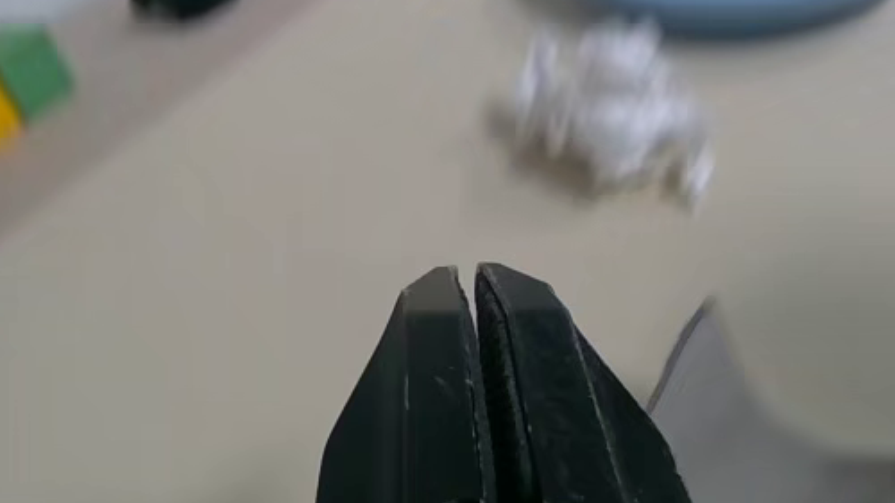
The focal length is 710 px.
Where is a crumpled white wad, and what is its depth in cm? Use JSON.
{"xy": [611, 115], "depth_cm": 24.3}
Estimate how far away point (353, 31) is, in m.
0.392
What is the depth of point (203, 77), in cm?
38.9
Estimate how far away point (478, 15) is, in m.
0.375
